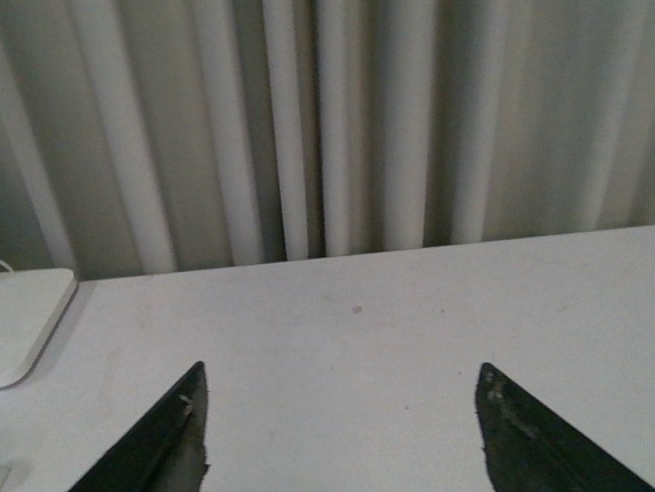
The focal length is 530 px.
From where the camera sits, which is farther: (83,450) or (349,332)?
(349,332)

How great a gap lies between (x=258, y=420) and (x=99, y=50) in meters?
0.36

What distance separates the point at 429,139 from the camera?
54.4 cm

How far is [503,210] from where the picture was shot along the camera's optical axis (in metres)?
0.61

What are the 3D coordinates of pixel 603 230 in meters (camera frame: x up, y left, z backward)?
(0.017, -0.299, -0.596)

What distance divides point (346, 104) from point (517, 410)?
465 mm

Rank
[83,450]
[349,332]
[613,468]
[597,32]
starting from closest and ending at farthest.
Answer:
1. [613,468]
2. [83,450]
3. [349,332]
4. [597,32]

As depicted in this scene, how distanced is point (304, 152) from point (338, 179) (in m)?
0.04

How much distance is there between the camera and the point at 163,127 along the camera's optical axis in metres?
0.54

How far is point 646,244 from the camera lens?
0.56 meters

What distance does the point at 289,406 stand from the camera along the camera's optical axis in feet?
1.28

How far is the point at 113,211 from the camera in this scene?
58.7 centimetres

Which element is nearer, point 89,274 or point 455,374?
point 455,374

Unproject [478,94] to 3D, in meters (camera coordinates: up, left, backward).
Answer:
(0.144, -0.143, -0.516)

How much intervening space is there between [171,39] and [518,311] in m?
0.41

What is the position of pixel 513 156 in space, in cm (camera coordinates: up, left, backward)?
(9.4, -19.5, -57.5)

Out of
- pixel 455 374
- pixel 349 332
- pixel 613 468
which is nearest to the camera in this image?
pixel 613 468

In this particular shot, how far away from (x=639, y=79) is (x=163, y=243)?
1.654 feet

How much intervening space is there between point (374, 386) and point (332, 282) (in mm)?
152

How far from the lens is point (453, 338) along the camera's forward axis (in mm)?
449

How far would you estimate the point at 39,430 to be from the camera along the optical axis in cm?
37.6

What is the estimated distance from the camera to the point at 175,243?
0.60 metres
